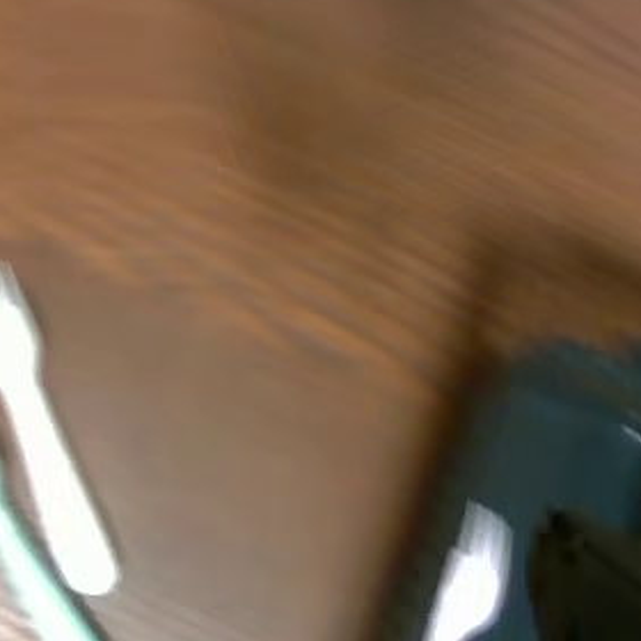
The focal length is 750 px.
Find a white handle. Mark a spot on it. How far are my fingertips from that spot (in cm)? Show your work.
Where the fingertips would meet: pixel (216, 550), depth: about 9.5 cm
White handle: pixel (83, 552), depth: about 34.1 cm
Forward = object depth - fingertip depth = 34.1 - 9.5 = 24.6 cm
Right of the fingertips: about -6.3 cm
Down from the fingertips: about 8.8 cm
Total distance = sqrt(forward^2 + right^2 + down^2) = sqrt(24.6^2 + (-6.3)^2 + 8.8^2) = 26.9 cm
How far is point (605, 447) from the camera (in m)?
0.359
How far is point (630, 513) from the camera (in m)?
0.354
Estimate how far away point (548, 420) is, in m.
0.359
